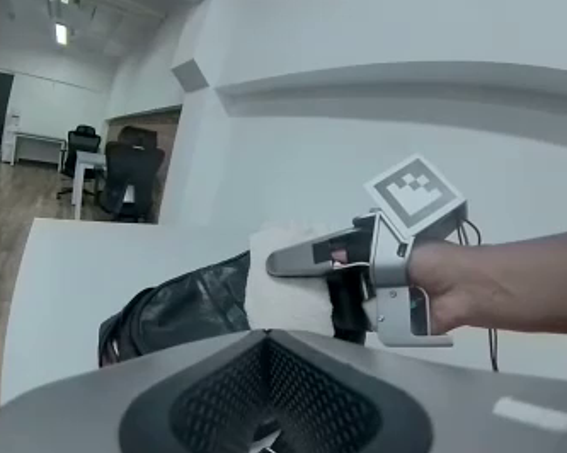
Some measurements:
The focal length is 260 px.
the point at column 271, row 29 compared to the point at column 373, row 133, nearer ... the point at column 373, row 133
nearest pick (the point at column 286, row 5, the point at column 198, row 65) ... the point at column 286, row 5
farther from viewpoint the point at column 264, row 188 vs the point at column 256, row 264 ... the point at column 264, row 188
